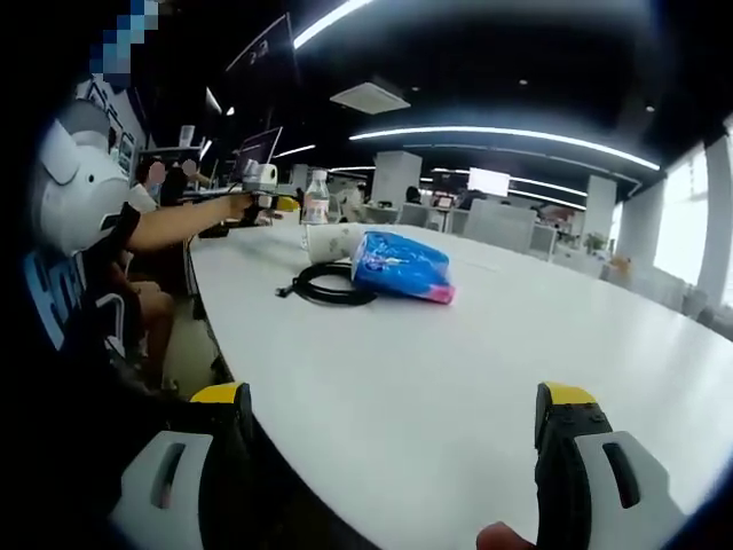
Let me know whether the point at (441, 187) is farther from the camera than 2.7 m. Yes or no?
Yes
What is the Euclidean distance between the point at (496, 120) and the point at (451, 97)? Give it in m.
~0.92 m
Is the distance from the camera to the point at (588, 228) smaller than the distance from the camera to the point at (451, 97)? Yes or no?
No
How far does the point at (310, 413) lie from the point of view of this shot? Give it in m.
~0.13 m
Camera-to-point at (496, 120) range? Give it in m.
~3.28 m
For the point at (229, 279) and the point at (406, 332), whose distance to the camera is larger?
The point at (229, 279)
